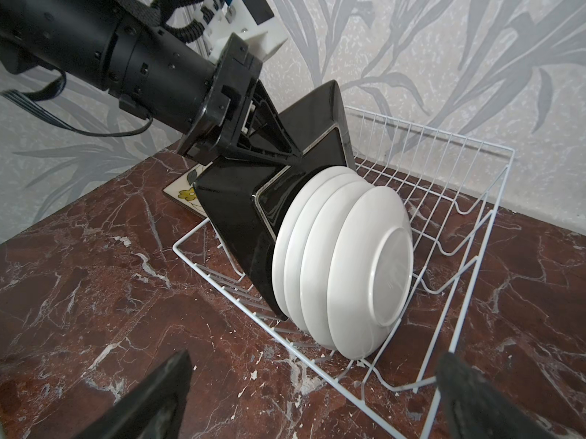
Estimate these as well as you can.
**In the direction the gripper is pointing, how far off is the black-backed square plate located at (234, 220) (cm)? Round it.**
Around 15 centimetres

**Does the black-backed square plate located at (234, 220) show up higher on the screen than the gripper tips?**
Yes

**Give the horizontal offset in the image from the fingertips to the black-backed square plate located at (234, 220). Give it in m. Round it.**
Left 0.07 metres

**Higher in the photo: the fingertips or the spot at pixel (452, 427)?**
The fingertips

